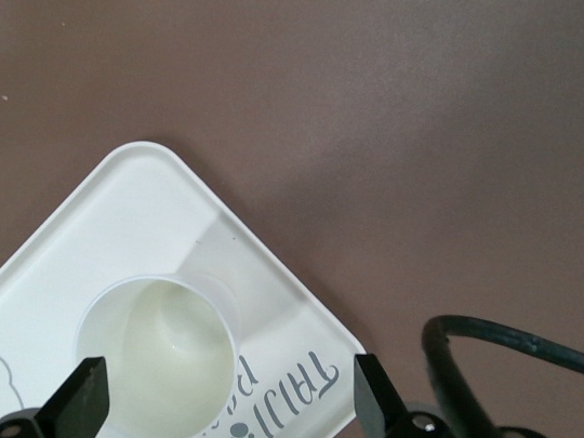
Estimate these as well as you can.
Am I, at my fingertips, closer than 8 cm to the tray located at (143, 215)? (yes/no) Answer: No.
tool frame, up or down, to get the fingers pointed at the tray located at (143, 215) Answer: Up.
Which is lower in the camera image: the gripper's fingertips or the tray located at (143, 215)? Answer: The gripper's fingertips.
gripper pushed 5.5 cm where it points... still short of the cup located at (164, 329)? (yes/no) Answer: Yes.
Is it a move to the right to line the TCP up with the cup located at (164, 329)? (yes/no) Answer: No.
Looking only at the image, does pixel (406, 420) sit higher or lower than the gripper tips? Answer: Lower.
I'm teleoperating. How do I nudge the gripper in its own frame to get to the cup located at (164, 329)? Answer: Left: 4.8 cm, then down: 2.9 cm, then forward: 10.2 cm.
